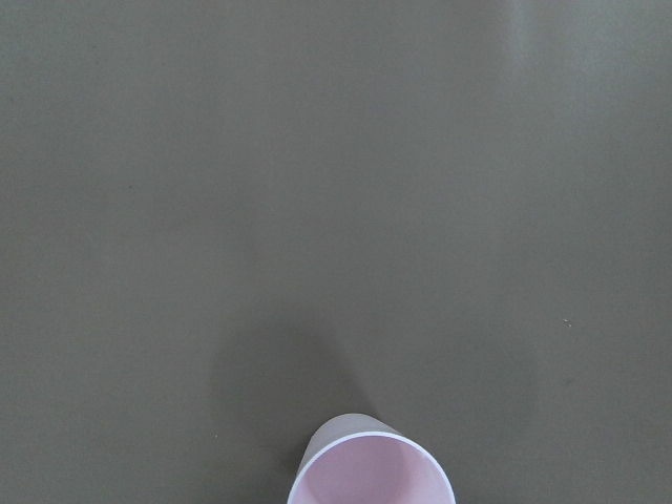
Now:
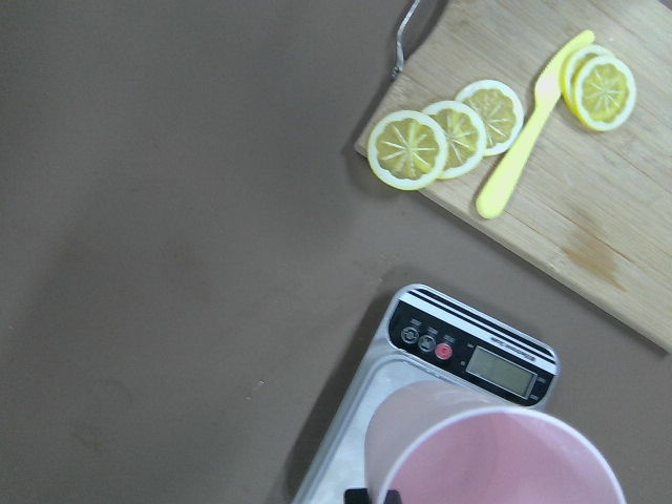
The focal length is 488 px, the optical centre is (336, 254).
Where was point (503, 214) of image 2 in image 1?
out of view
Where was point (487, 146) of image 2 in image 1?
out of view
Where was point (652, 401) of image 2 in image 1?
out of view
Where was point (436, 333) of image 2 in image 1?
out of view
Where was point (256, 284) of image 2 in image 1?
out of view
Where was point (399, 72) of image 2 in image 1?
out of view
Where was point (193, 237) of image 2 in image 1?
[650, 409]
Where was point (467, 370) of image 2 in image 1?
out of view
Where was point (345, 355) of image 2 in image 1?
out of view
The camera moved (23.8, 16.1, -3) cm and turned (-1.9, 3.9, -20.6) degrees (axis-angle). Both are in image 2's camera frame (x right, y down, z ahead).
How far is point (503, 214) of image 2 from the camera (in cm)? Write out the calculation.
Match in image 1: out of view, so can't triangulate
Estimated depth ≈ 37.7 cm
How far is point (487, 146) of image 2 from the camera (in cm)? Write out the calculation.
Match in image 1: out of view, so can't triangulate
Estimated depth ≈ 36.9 cm
